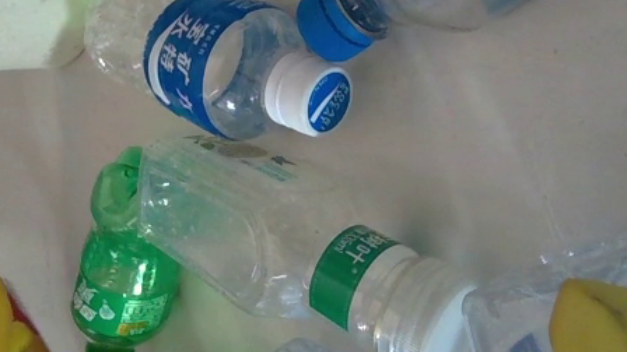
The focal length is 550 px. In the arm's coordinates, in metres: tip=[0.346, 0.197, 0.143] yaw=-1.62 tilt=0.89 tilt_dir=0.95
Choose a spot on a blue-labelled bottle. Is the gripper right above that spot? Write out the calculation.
Blue-labelled bottle: pixel (213, 59)
Where the gripper would land: (558, 200)
Offset right in the picture: about -0.112 m
Offset up in the picture: about 0.049 m
Picture right, in the arm's axes = (cos(yaw), sin(yaw)) = (cos(-1.62), sin(-1.62)) = (-0.049, -0.999)
Picture up, in the arm's axes = (-sin(yaw), cos(yaw)) = (0.999, -0.049)
Move = offset right * picture right + offset up * picture up = -0.112 * (-0.049, -0.999) + 0.049 * (0.999, -0.049) = (0.054, 0.109) m
Goal = tip + move = (0.346, 0.197) + (0.054, 0.109) = (0.400, 0.306) m
Length of the move = sqrt(0.054^2 + 0.109^2) = 0.122 m
Lined up (within 0.02 m)? 0.122 >= 0.02, so no
